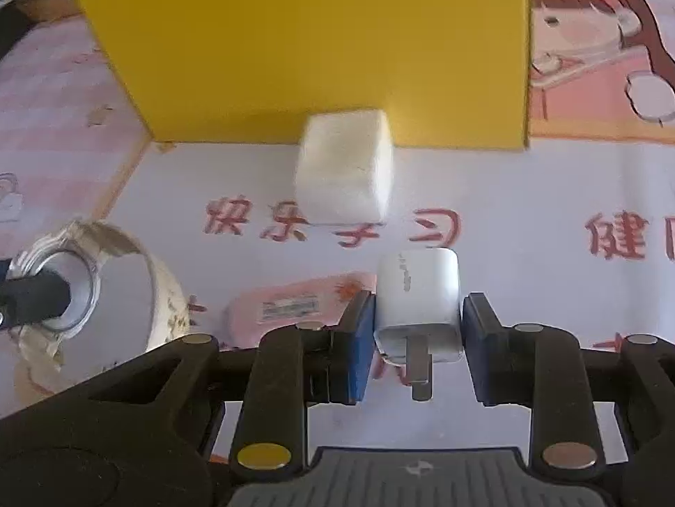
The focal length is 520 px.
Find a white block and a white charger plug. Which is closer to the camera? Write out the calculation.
White block: pixel (346, 159), depth ≈ 24.1 cm
White charger plug: pixel (419, 282), depth ≈ 14.0 cm
Depths: 14.0 < 24.1
Closer: white charger plug
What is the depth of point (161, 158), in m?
0.305
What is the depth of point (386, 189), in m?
0.249
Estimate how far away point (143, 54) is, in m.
0.255
